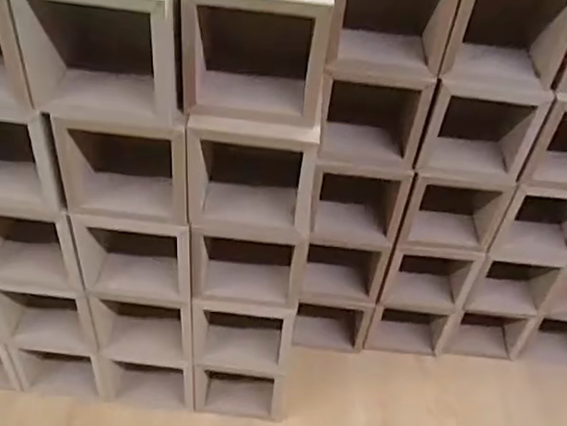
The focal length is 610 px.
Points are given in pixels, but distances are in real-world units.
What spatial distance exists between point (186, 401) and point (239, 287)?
0.380 feet

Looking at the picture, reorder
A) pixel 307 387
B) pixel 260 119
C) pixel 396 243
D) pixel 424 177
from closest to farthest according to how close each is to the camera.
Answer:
1. pixel 260 119
2. pixel 424 177
3. pixel 396 243
4. pixel 307 387

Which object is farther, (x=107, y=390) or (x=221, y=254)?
(x=107, y=390)

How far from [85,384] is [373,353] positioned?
0.711 ft

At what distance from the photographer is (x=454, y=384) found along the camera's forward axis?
1.540ft

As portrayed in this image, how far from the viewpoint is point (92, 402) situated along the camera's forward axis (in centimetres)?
43.1

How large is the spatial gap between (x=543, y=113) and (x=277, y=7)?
0.170m

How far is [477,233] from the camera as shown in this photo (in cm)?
40.6

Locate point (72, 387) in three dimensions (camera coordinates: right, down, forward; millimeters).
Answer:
(-150, 124, 435)

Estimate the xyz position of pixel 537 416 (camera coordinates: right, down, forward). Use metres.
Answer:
(0.191, 0.153, 0.455)

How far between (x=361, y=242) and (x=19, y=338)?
0.753 feet

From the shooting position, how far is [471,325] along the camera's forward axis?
1.644 feet

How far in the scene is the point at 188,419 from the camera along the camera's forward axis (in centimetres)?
42.4

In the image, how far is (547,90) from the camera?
326mm

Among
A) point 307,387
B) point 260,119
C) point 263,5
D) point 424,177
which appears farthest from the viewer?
point 307,387

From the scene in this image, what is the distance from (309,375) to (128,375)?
132mm

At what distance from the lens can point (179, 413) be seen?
427mm

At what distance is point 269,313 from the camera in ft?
1.181

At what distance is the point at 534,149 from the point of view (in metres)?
0.346

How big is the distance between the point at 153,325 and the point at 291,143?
196 millimetres

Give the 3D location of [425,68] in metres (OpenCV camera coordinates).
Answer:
(0.076, -0.077, 0.321)

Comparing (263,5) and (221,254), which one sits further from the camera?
(221,254)

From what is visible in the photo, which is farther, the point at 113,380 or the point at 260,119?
the point at 113,380
